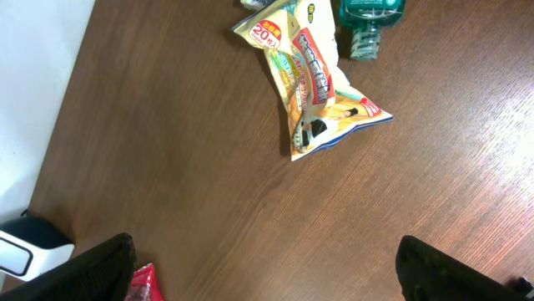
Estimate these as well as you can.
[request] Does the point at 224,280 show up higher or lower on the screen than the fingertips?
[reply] lower
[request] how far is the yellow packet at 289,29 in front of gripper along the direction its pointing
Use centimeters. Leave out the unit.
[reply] 26.3
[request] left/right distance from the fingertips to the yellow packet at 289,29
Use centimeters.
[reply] 2.7 to the right
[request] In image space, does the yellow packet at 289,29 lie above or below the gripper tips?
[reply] above
